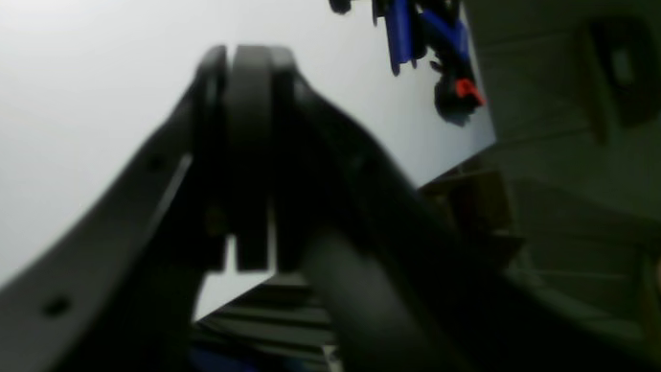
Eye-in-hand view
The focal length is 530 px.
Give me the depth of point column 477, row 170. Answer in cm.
It's 242.1 cm away.
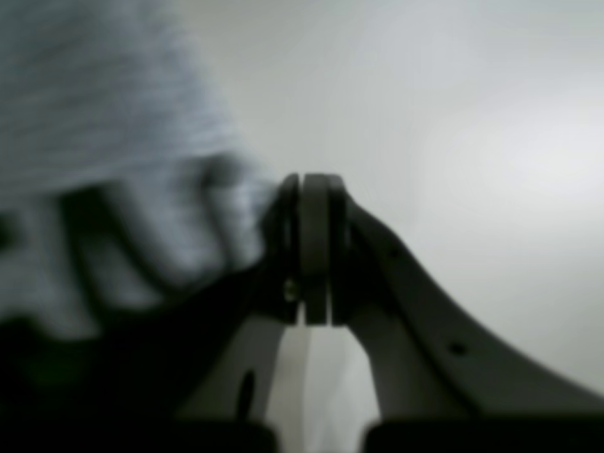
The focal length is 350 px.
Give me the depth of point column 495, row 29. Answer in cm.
It's 11.5 cm away.
